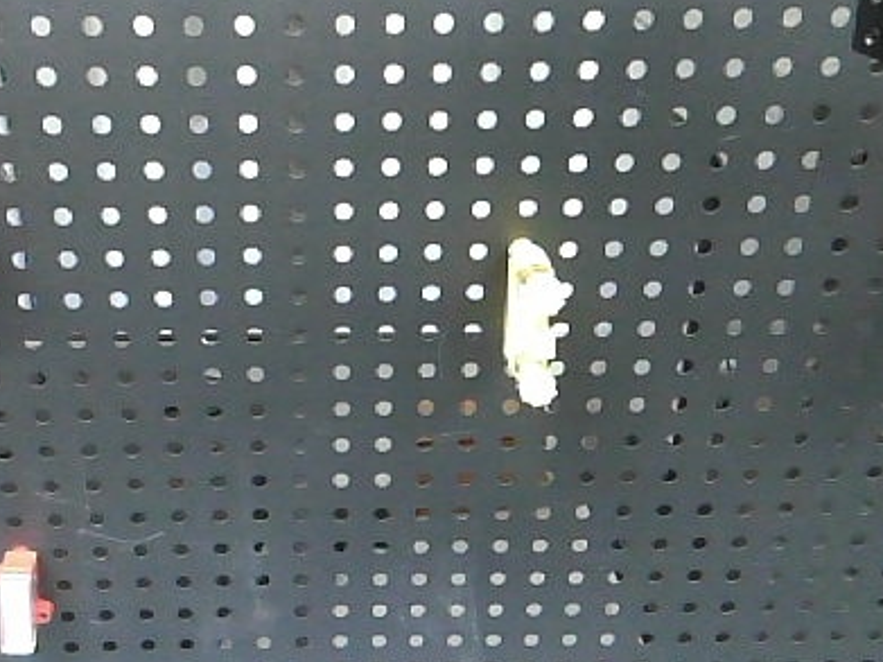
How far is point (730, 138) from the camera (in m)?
0.374
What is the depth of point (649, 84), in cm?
36.4
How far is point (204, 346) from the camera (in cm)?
40.2
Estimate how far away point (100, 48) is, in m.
0.352
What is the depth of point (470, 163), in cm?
37.2
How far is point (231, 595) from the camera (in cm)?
45.1
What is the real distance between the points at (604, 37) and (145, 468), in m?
0.225
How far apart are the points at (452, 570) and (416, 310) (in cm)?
11.5
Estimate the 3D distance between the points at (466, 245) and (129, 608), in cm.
20.2
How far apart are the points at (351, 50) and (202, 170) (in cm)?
6.3
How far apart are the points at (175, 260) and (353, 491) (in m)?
0.116
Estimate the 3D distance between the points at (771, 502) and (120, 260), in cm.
26.8
